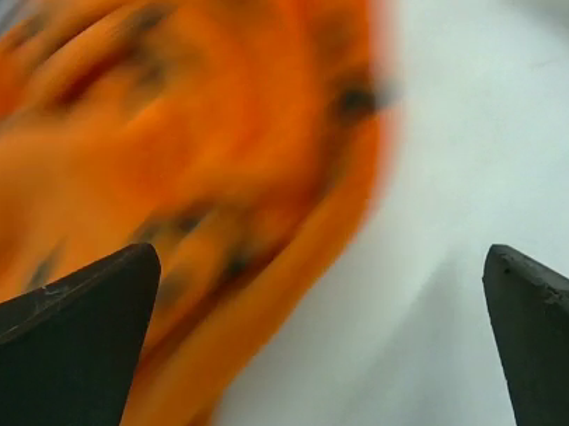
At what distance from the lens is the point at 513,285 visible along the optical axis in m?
0.12

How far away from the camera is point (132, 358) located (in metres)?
0.14

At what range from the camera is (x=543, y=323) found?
10.3cm

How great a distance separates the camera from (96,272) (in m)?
0.13

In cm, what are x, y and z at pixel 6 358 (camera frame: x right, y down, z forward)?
(-4.3, 2.3, 9.1)

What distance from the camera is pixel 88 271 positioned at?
128 millimetres

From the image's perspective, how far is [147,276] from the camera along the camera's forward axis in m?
0.15

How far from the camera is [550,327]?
0.10 m

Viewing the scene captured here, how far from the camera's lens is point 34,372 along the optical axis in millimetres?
99

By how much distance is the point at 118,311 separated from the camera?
0.435 ft

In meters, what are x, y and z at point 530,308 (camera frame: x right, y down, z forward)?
(0.051, 0.020, 0.110)
